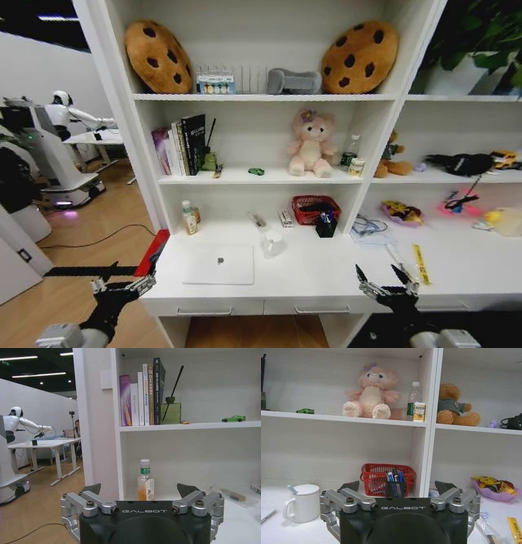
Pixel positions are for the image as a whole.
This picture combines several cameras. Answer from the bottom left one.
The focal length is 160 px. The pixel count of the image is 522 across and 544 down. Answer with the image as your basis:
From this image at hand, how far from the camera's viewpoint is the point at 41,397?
4685 mm

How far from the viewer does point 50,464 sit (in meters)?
4.263

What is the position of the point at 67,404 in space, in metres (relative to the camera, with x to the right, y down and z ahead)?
(-2.266, -1.461, 5.848)

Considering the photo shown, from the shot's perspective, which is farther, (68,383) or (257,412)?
(68,383)

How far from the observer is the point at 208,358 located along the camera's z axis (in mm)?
778

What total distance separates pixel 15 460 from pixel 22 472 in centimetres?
73.4

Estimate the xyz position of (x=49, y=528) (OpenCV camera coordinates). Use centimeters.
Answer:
(-87.4, 89.2, 174.0)

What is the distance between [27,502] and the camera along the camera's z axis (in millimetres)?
2346

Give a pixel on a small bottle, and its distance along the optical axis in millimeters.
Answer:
(144,480), 668 millimeters

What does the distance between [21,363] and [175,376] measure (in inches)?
244.93

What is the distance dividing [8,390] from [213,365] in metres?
4.335

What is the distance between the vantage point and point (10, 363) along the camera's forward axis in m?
5.152

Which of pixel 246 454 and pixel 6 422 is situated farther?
pixel 6 422

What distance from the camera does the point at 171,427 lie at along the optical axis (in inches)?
24.18

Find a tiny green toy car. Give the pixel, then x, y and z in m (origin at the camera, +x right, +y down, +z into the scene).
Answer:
(233,419), at (0.413, -0.107, 0.647)

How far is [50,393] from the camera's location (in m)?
5.047

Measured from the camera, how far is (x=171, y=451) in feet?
2.851

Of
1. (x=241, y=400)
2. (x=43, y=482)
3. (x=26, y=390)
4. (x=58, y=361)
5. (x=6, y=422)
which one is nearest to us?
(x=241, y=400)

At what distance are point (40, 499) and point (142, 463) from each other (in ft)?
7.733
